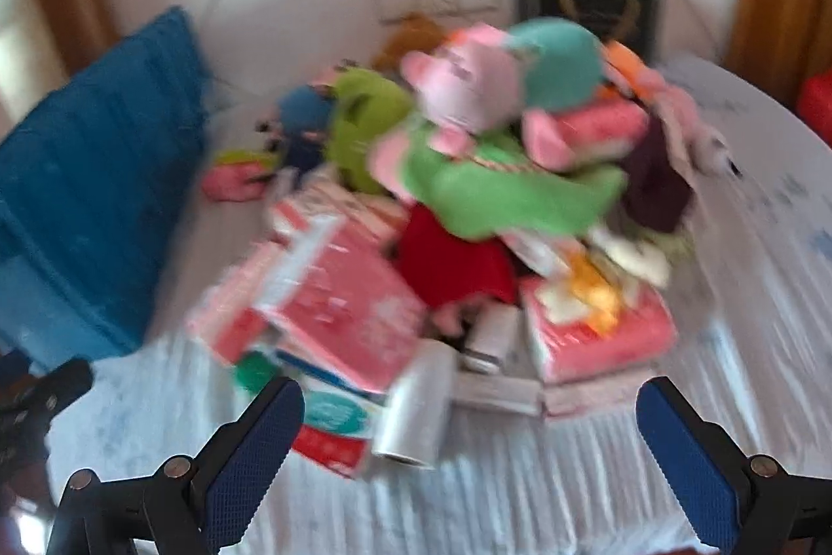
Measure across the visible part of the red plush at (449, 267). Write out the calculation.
True span ≈ 11.4 cm
Edges: (398, 243), (514, 297)
Span in the image = √((514 − 398)² + (297 − 243)²) = 128 px
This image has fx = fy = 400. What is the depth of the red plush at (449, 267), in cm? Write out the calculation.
Depth = focal length × true span / span in the image = 400 × 11.4 / 128 = 35.6 cm
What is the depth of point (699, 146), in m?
0.474
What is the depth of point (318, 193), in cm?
39.9
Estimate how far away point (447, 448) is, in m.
0.305
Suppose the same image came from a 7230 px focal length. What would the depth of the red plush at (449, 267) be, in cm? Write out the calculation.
Depth = focal length × true span / span in the image = 7230 × 11.4 / 128 = 643.9 cm
